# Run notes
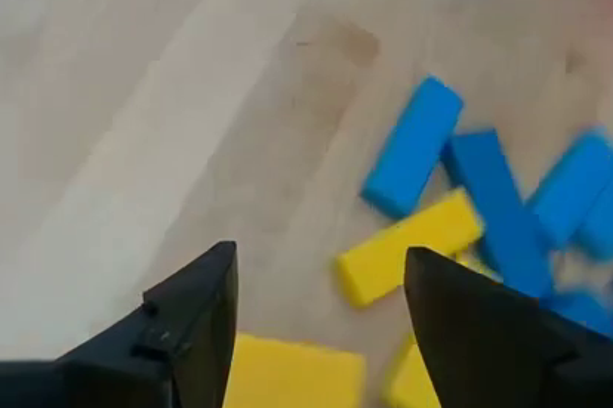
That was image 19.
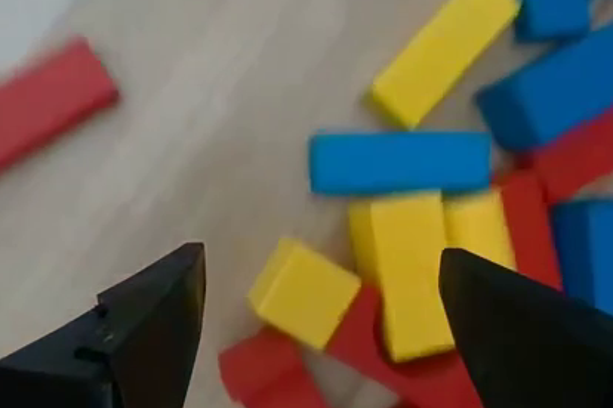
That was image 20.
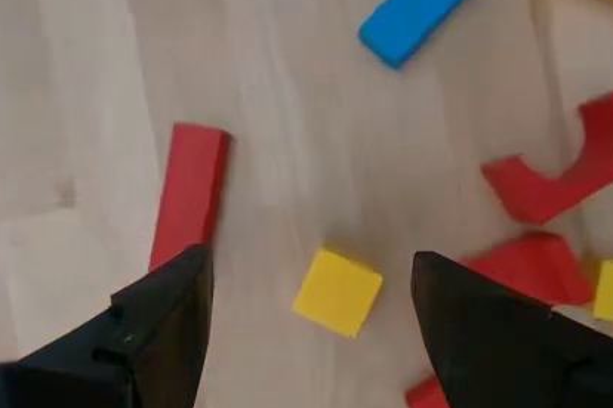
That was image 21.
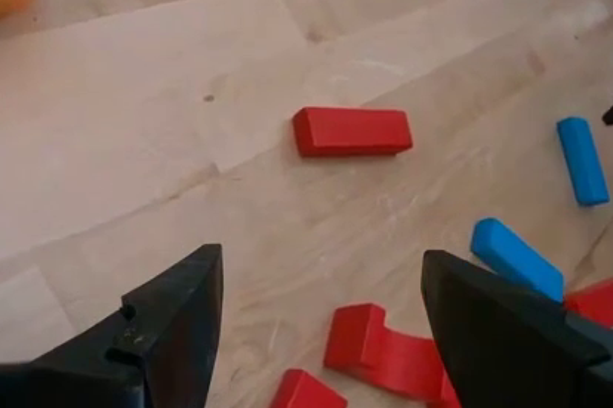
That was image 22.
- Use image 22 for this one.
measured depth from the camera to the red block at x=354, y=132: 27.6 cm
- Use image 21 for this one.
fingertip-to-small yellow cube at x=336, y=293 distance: 9.7 cm
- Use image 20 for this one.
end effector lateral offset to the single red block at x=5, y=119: 10.8 cm left
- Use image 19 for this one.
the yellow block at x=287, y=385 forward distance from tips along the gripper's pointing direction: 4.6 cm
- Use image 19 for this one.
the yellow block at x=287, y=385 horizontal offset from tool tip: 0.8 cm left
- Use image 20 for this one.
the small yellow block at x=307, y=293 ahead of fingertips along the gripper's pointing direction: 5.5 cm
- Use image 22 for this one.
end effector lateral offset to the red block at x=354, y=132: 3.1 cm right
